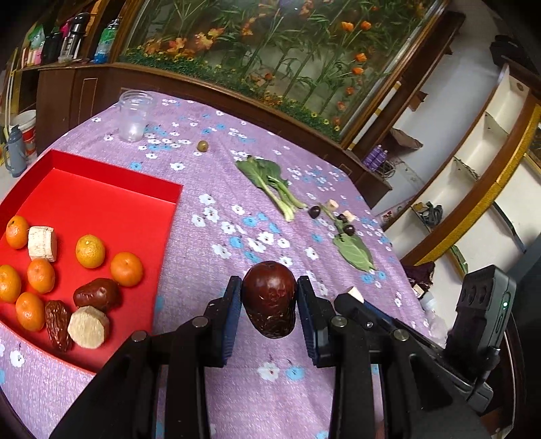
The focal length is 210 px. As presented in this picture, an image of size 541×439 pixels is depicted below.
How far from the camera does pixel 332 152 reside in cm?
147.3

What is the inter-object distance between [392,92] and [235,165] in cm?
168.3

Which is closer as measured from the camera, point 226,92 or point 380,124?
point 226,92

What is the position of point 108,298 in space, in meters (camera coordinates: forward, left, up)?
(0.126, 0.133, -0.059)

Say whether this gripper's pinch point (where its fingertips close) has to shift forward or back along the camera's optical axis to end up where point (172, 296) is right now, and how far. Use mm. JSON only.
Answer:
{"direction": "forward", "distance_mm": 53}

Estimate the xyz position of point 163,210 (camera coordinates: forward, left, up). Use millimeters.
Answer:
(246, 140, 23)

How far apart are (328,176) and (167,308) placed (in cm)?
64.8

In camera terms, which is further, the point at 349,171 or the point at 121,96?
the point at 349,171

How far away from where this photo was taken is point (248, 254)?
0.890ft

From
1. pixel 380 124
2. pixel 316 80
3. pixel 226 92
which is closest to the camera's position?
pixel 226 92

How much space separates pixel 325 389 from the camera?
0.180 meters

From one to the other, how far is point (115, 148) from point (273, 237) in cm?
32.1

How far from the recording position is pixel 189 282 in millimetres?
205

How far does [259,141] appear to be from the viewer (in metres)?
0.584

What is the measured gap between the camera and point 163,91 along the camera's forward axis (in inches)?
37.14

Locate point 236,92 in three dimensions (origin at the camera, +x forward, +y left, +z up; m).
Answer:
(1.098, 0.208, 0.853)

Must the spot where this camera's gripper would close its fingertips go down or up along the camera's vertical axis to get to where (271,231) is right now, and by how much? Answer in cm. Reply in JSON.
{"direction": "up", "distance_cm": 2.9}

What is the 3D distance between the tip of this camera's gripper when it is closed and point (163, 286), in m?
0.124

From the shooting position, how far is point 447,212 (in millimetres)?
1085

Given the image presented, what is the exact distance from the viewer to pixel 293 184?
497 millimetres

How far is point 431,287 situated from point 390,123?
1303 millimetres

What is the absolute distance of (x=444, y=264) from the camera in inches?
41.40

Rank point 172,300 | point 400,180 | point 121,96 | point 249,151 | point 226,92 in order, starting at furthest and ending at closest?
point 400,180
point 226,92
point 249,151
point 121,96
point 172,300

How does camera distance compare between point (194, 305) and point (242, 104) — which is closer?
point (194, 305)

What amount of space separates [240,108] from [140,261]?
1.250 meters

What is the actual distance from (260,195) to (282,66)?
120.5cm

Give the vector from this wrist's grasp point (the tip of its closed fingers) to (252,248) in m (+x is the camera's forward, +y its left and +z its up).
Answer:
(0.155, 0.024, 0.006)
